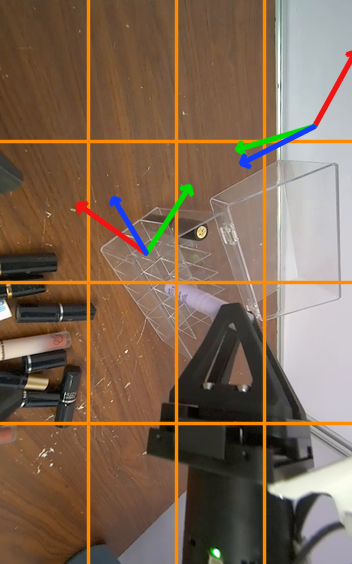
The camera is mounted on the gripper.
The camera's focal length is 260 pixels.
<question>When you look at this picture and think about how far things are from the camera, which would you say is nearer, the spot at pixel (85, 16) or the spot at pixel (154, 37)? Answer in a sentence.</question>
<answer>When the spot at pixel (85, 16) and the spot at pixel (154, 37) are compared by distance to the camera, the closer is the spot at pixel (85, 16).</answer>
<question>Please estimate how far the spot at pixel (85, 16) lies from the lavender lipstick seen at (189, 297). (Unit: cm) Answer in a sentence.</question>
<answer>The segment joining the spot at pixel (85, 16) and the lavender lipstick seen at (189, 297) has a length of 26.1 cm.</answer>
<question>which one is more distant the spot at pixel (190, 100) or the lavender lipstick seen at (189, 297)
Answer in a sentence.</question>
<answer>Between the spot at pixel (190, 100) and the lavender lipstick seen at (189, 297), the one lying at greater depth is the spot at pixel (190, 100).</answer>
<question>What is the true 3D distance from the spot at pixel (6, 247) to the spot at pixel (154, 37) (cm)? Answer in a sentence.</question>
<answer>Going straight from the spot at pixel (6, 247) to the spot at pixel (154, 37) covers 25.4 cm.</answer>
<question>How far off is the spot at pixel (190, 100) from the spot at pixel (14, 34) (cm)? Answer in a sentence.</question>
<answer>The spot at pixel (14, 34) and the spot at pixel (190, 100) are 17.6 cm apart.</answer>
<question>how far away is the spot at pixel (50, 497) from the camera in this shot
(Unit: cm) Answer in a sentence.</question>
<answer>The camera sees the spot at pixel (50, 497) at a depth of 35.1 cm.</answer>
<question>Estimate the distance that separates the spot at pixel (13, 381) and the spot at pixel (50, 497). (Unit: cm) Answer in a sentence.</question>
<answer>The actual distance between the spot at pixel (13, 381) and the spot at pixel (50, 497) is close to 22.5 cm.</answer>
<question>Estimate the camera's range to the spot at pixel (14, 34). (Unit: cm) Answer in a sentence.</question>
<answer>Measured from the camera, the spot at pixel (14, 34) is 20.0 cm away.</answer>
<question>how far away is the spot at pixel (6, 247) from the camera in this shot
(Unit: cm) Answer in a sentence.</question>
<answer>The spot at pixel (6, 247) sits 23.5 cm from the camera.</answer>
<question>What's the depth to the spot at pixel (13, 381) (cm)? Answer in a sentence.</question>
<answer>The spot at pixel (13, 381) appears at a camera distance of 25.4 cm.</answer>
